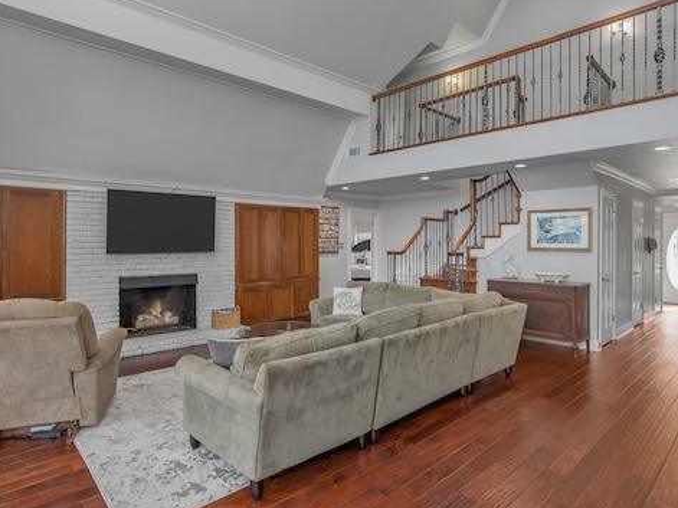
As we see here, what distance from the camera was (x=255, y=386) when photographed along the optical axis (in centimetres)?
238

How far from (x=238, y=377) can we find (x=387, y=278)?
6878mm

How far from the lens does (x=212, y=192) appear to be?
22.7 ft

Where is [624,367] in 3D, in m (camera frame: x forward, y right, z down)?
(4.88, 3.38, 1.34)

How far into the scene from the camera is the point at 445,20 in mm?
6600

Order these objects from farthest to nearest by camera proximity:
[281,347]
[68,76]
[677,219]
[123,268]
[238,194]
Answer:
[677,219], [238,194], [123,268], [68,76], [281,347]

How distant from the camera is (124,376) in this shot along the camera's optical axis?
469 cm

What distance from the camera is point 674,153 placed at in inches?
176

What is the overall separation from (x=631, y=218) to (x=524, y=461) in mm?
5818

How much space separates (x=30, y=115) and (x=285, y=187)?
3858 millimetres

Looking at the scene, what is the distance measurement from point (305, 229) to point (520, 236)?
13.0ft

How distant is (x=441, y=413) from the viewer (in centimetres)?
364

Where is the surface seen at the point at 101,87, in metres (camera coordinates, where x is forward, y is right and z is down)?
(4.71, -2.72, -1.91)

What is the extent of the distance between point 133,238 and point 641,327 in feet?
27.7

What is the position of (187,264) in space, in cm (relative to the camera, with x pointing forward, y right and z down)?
(671, -244, 16)

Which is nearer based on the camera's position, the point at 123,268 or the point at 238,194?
the point at 123,268

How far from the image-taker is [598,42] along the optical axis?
6.54m

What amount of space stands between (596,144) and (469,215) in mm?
3331

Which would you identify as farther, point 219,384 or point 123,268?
point 123,268

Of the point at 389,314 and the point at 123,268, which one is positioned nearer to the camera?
the point at 389,314

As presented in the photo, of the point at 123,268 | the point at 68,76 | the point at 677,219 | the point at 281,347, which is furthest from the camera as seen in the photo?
the point at 677,219

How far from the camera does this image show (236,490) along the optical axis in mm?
2527

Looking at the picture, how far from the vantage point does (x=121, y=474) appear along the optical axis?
8.83ft
